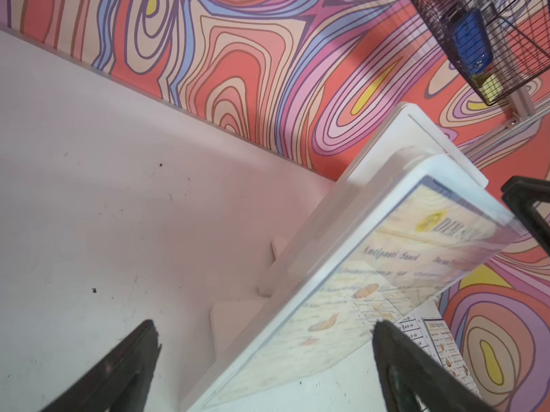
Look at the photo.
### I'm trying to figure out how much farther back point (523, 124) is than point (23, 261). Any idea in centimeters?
48.6 centimeters

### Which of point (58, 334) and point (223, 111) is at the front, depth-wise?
point (58, 334)

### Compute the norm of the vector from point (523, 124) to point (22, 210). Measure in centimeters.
111.6 centimeters

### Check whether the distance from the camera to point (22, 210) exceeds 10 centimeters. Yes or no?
yes

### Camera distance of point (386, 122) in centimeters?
24.9 centimeters

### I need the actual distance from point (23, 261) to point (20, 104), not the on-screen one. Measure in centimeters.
20.9 centimeters

